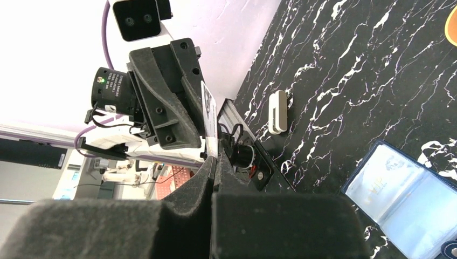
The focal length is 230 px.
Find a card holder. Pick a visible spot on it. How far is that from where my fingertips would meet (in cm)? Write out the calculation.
Where the fingertips would meet: at (216, 159), depth ≈ 14.9 cm
Card holder: at (399, 191), depth ≈ 30.6 cm
Forward = object depth - fingertip depth = 30.6 - 14.9 = 15.7 cm
Right of the fingertips ≈ 23.3 cm
Down from the fingertips ≈ 6.2 cm
Distance = √(forward² + right² + down²) = √(15.7² + 23.3² + 6.2²) = 28.8 cm
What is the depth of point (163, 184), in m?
1.063
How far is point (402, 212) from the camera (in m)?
0.291
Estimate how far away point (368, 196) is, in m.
0.339
